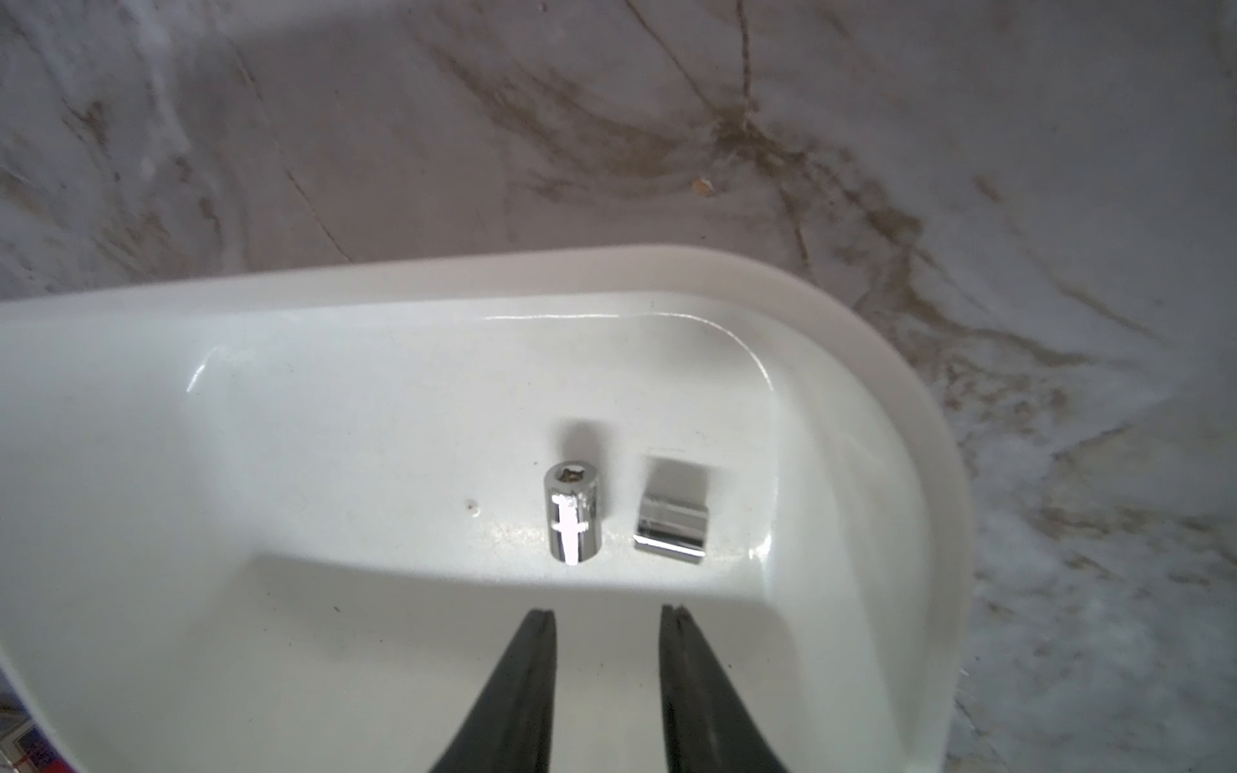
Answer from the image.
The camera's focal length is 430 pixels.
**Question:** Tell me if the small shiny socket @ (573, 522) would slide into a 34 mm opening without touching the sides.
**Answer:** Yes

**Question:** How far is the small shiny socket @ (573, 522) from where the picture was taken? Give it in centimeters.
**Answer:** 15 cm

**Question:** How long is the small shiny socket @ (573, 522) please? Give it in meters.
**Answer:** 0.04 m

